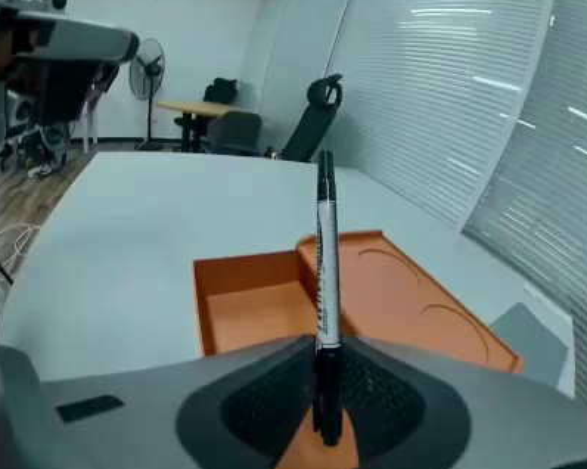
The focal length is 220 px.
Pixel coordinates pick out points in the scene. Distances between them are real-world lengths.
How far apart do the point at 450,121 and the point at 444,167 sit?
6.68 inches

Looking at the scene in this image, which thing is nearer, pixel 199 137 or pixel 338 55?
pixel 338 55

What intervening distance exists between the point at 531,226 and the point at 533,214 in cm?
3.6

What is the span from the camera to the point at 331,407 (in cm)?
9.5

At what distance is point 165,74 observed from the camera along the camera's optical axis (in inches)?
94.98

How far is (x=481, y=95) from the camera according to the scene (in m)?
0.50

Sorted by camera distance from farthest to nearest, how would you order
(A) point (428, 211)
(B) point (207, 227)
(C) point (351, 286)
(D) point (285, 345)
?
1. (A) point (428, 211)
2. (B) point (207, 227)
3. (C) point (351, 286)
4. (D) point (285, 345)

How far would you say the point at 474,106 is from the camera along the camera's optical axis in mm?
529

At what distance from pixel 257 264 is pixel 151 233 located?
196 mm

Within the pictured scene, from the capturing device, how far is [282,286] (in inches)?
11.24

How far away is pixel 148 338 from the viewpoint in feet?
0.64

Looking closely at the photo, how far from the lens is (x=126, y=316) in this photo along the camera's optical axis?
0.20 metres

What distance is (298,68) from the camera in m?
1.44

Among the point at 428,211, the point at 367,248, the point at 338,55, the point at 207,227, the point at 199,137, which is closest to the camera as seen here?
the point at 367,248

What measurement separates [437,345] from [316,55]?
1687 mm

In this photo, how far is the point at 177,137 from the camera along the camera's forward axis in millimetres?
2952

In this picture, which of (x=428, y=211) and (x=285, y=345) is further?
(x=428, y=211)

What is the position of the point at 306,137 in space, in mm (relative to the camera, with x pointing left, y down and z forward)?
(-52, -459, 1004)

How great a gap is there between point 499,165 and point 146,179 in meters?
0.98

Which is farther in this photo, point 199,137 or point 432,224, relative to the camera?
point 199,137

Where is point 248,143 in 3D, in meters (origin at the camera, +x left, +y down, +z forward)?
(0.394, -0.762, 1.812)

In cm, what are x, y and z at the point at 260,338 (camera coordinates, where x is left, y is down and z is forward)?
(3.6, 10.7, 22.2)

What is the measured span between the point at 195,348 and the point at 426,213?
815 mm
